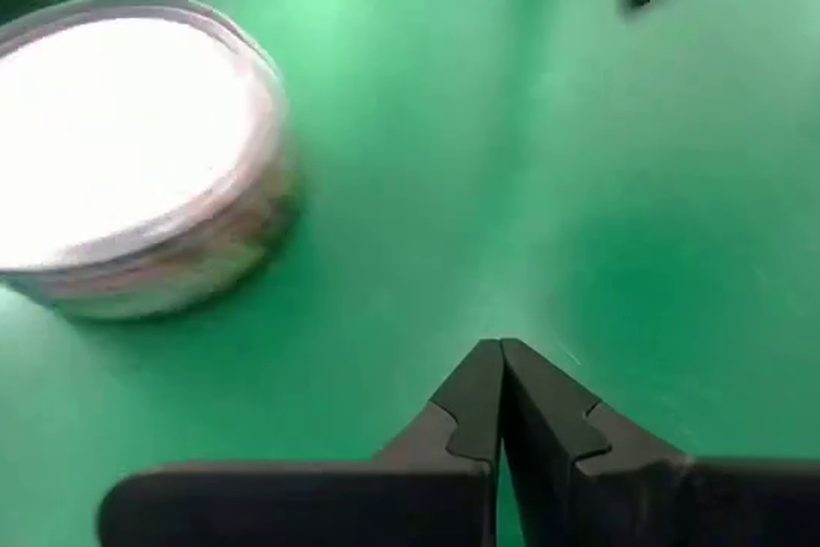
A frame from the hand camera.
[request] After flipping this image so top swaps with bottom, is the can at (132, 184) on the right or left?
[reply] left
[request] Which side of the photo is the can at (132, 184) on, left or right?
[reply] left
